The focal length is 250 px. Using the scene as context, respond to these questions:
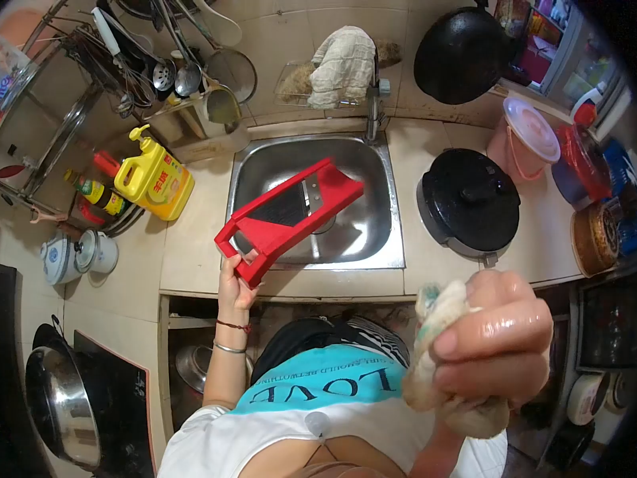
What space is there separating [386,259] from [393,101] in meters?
0.424

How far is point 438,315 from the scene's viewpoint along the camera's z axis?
0.258 ft

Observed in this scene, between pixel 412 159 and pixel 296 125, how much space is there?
32.1 centimetres

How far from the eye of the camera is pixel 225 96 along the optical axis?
16.60 inches

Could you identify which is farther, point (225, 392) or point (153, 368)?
point (153, 368)

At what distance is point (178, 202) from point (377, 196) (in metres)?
0.542

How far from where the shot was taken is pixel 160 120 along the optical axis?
1.590 ft

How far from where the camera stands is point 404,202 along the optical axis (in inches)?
21.19

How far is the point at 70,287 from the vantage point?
21.08 inches

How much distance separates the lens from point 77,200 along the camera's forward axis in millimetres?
471

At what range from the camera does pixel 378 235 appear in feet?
2.136

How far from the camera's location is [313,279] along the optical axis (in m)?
0.517

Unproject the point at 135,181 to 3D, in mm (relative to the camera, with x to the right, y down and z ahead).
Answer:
(-389, -131, 409)

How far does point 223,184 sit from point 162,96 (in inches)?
11.41

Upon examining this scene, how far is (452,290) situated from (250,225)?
14.57 inches

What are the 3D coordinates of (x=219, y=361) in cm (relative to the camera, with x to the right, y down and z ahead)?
(-16.8, 21.5, 36.2)

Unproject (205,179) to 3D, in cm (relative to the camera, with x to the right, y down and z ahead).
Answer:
(-31.0, -16.9, 61.3)

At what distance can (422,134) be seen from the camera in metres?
0.591

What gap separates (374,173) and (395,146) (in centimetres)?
11.6

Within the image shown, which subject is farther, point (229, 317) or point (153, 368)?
point (153, 368)
